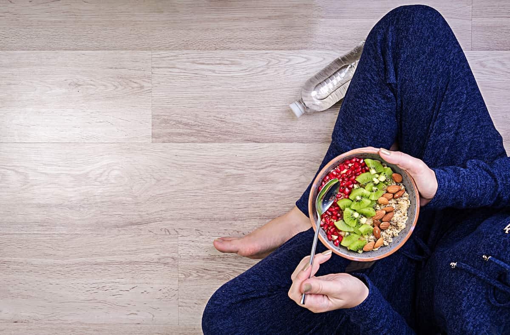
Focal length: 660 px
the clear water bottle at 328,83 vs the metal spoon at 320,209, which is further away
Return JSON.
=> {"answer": "clear water bottle"}
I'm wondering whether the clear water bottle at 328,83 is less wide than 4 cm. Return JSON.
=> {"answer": false}
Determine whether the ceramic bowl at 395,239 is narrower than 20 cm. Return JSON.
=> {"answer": true}
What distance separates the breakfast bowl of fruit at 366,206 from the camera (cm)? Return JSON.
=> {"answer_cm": 95.8}
